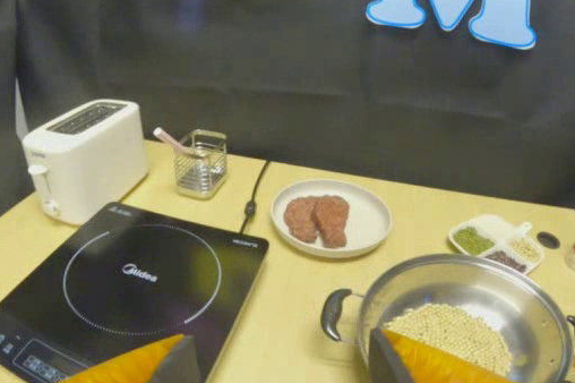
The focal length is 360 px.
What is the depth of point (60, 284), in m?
0.389
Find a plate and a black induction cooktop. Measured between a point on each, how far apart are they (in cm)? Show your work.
Plate: at (370, 221), depth: about 64.3 cm
Black induction cooktop: at (148, 274), depth: about 43.7 cm
Difference in the image plane: about 34.0 cm
Depth difference = 64.3 - 43.7 = 20.6 cm
Straight-line distance = sqrt(difference in the image plane^2 + depth difference^2) = sqrt(34.0^2 + 20.6^2) = 39.8 cm
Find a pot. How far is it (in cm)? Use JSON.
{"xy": [471, 283], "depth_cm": 44.8}
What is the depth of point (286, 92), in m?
0.785
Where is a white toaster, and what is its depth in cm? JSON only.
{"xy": [88, 147], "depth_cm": 53.5}
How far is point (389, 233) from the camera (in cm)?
62.4
